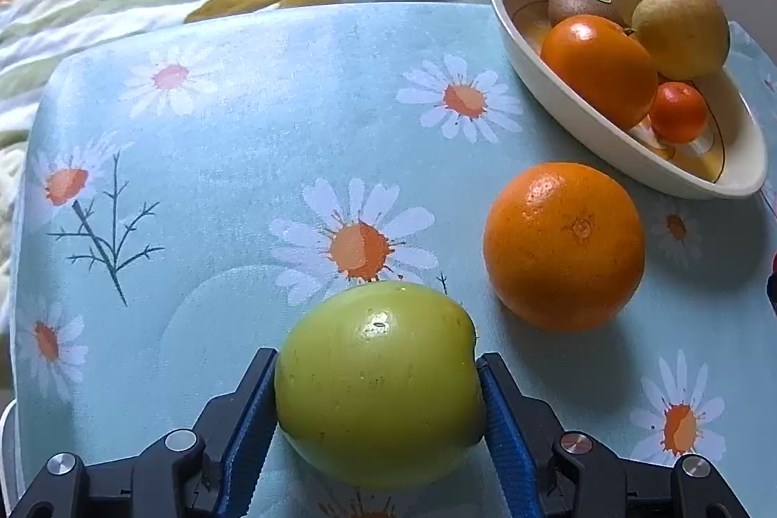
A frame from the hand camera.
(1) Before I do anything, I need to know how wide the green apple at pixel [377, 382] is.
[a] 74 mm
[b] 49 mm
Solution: b
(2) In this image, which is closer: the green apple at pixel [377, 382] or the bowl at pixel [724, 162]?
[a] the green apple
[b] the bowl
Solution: a
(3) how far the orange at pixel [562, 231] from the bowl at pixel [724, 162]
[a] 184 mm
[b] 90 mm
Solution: a
